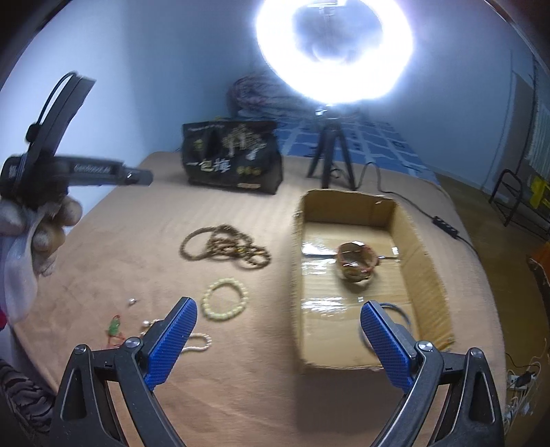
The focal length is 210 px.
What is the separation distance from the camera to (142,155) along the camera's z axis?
59.2cm

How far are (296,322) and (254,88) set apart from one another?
1.175m

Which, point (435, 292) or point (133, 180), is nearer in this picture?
point (133, 180)

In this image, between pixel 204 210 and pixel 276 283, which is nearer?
pixel 276 283

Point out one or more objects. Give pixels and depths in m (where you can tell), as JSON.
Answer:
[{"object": "green pendant", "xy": [114, 325], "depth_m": 0.219}, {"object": "brown wooden bead necklace", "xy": [223, 246]}, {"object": "brown watch", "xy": [356, 263]}, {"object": "cardboard box", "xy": [421, 254], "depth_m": 0.240}, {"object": "pale bead bracelet", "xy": [225, 299]}]

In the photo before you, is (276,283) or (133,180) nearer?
(133,180)

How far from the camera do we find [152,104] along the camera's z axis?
545 mm

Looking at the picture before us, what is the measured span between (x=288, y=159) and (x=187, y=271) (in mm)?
427

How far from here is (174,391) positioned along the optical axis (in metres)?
0.170

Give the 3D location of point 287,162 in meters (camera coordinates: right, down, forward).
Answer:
(0.028, -0.213, 0.562)

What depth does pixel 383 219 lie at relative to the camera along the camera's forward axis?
0.341 metres

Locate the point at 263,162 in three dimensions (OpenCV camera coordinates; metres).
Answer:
(-0.027, -0.152, 0.399)

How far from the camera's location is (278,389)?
0.181 m

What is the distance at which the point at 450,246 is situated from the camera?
32.0cm

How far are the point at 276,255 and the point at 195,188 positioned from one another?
11.10 inches

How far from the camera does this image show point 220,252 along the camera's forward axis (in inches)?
12.37

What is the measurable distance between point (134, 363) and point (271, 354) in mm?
183

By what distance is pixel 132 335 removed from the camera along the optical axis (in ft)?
0.702
